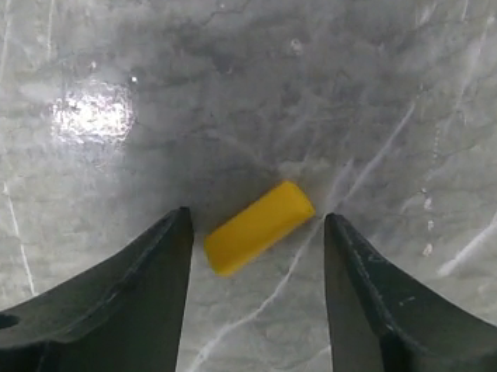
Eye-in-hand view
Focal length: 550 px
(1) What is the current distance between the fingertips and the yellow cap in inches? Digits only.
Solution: 0.3
